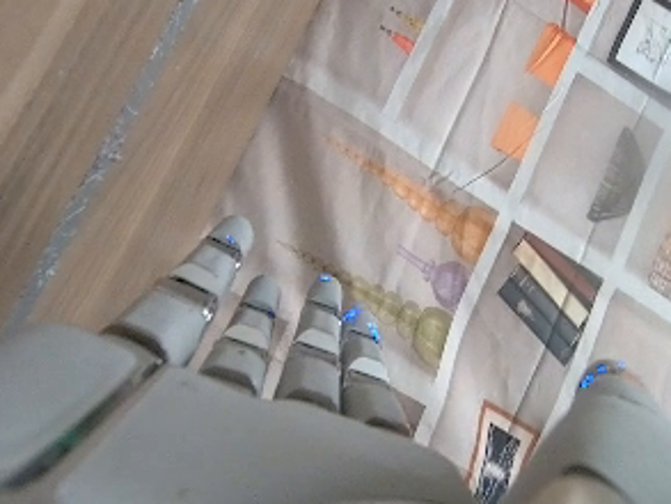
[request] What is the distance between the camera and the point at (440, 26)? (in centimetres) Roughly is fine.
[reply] about 56 centimetres
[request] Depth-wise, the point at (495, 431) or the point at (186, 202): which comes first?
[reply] the point at (186, 202)
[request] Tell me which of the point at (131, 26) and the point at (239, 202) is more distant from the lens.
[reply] the point at (239, 202)
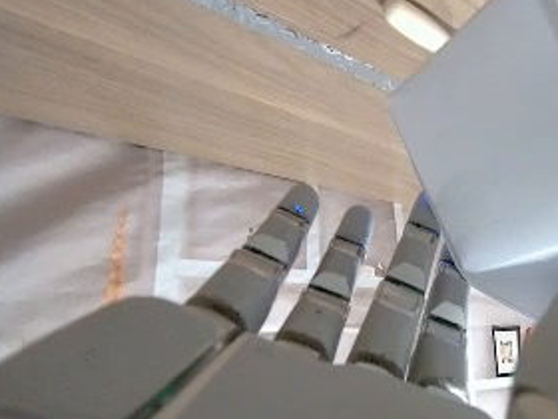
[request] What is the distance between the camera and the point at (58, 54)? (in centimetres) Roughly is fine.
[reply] about 39 centimetres
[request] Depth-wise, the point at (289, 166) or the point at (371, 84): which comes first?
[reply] the point at (371, 84)
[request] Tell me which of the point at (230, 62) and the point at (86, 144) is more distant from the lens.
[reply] the point at (86, 144)
